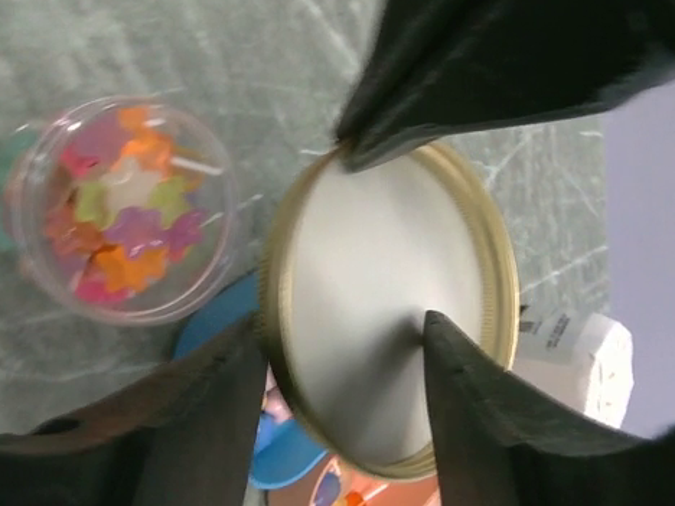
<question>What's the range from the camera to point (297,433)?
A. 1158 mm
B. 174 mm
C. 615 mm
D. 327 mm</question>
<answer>D. 327 mm</answer>
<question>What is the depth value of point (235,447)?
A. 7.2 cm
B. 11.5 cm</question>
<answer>B. 11.5 cm</answer>
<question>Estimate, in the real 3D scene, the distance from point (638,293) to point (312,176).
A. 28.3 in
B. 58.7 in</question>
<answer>A. 28.3 in</answer>
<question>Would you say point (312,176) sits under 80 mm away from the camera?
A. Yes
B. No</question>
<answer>B. No</answer>
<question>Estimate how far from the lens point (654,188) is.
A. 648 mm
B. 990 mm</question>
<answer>A. 648 mm</answer>
